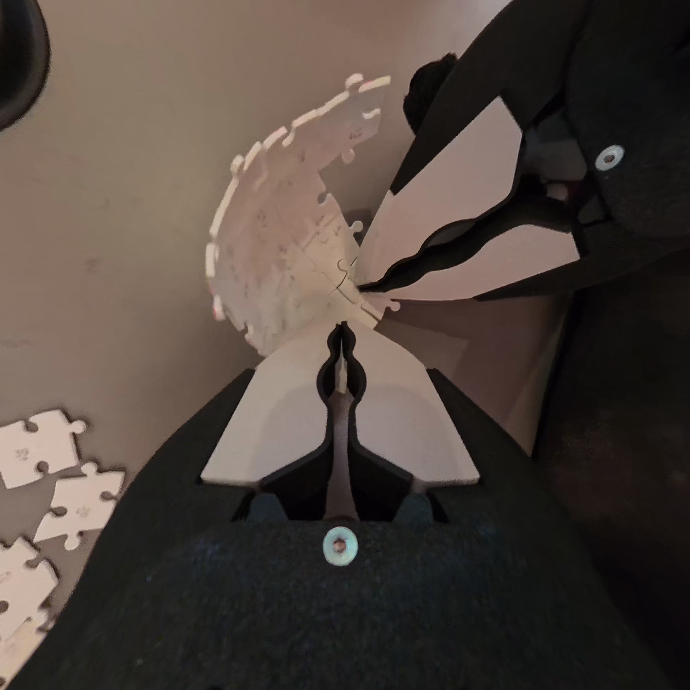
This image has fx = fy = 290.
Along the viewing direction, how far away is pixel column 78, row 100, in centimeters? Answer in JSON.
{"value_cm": 12.8}
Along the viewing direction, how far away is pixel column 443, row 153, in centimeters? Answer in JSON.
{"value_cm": 9.4}
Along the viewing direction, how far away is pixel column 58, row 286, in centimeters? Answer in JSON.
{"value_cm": 13.0}
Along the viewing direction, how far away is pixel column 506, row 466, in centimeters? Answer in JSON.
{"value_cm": 6.6}
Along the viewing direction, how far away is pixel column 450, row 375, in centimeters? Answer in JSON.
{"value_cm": 18.1}
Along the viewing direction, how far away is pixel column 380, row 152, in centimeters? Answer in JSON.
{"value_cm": 16.3}
